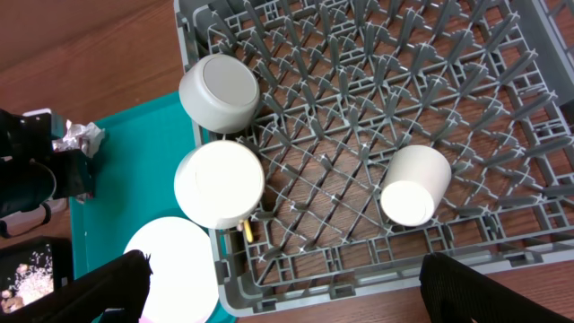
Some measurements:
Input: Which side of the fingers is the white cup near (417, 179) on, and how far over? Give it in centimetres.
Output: 14.1 centimetres to the right.
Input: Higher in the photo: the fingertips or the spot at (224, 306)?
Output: The fingertips.
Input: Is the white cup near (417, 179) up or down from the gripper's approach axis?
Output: Down.
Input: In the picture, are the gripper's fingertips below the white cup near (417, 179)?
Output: Yes.
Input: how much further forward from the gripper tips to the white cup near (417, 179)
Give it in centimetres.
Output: 20.3 centimetres.
